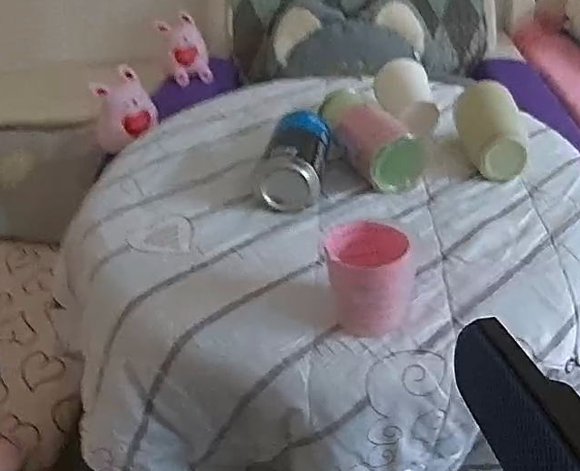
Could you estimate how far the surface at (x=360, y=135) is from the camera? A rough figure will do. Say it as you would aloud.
fifty-six centimetres
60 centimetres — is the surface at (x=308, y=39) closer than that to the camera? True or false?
false
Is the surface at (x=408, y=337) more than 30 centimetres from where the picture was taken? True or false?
true
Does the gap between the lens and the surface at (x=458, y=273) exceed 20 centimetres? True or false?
true
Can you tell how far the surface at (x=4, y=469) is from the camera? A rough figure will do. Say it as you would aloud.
sixty-two centimetres
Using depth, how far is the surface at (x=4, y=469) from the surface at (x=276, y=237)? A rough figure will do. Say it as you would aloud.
forty-nine centimetres
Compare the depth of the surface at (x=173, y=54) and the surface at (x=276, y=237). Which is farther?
the surface at (x=173, y=54)
